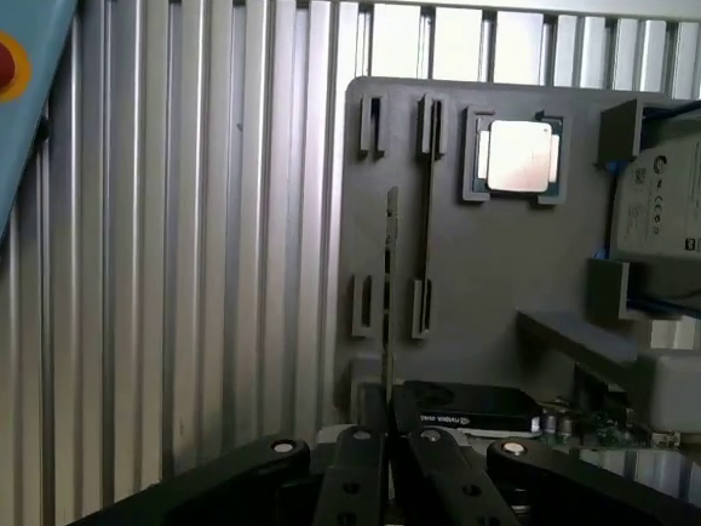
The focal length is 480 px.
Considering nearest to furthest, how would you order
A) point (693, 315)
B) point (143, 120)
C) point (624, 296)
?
point (693, 315) < point (624, 296) < point (143, 120)

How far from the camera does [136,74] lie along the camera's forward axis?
0.978ft

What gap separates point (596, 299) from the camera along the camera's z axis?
0.977 feet

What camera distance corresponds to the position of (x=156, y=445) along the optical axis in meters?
0.313

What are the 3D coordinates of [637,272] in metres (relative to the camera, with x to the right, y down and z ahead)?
(0.166, 0.005, 0.275)

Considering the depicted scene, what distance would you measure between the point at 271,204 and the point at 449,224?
0.375ft

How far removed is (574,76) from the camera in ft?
1.009

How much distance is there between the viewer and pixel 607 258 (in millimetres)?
307

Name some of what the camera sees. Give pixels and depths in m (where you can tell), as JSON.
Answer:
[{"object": "grey parts holder", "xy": [492, 268], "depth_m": 0.306}, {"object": "ram", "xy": [391, 282]}, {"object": "processor chip", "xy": [517, 156], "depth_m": 0.288}, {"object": "silver hard drive", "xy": [683, 213], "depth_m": 0.242}]

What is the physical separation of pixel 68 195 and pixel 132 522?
283mm

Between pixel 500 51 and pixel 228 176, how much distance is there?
0.630 feet

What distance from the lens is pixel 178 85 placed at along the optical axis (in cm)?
30.1

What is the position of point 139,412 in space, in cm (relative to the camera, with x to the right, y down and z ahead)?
(-13.9, 9.9, 31.1)

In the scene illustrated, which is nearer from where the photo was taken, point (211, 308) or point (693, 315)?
point (693, 315)

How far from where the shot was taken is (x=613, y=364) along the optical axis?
20.0 cm

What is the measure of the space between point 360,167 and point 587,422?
0.636ft

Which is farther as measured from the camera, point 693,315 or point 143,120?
point 143,120

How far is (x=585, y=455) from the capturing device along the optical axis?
0.326 metres
